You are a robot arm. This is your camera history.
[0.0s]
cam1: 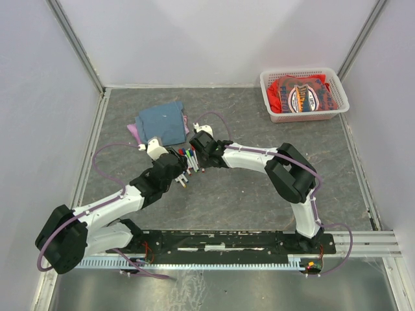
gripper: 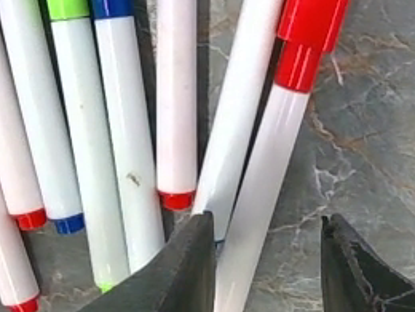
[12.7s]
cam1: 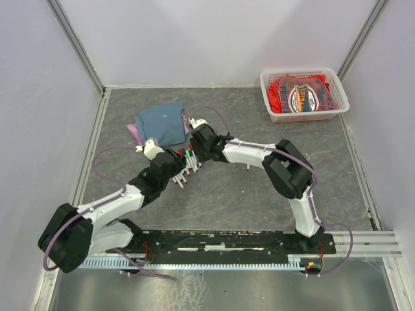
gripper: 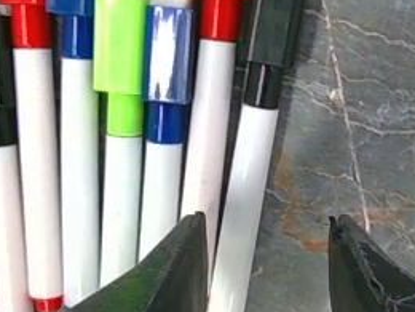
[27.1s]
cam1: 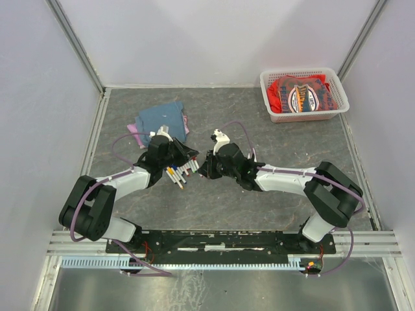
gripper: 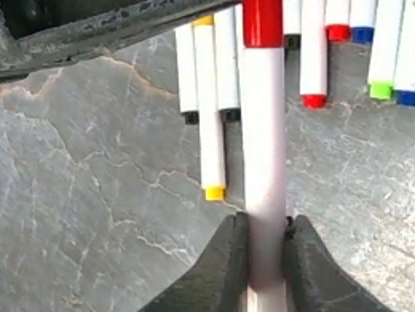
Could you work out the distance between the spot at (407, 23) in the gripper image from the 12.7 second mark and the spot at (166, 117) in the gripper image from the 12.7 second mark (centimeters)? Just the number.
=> 6.3
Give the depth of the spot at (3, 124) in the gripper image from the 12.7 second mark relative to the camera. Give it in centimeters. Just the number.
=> 16.6
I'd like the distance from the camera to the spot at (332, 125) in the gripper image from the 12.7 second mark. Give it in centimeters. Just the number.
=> 15.6
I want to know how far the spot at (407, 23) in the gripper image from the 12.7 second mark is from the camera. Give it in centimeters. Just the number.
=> 14.7
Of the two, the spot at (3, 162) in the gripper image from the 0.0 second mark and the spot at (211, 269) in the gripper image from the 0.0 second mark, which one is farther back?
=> spot at (3, 162) in the gripper image from the 0.0 second mark
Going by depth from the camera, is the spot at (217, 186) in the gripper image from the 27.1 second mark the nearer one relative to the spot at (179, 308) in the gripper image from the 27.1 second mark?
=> no
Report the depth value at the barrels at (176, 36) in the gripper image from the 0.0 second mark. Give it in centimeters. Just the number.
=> 14.5
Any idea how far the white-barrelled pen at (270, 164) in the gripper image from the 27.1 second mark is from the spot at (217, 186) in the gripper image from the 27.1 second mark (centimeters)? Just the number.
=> 11.8
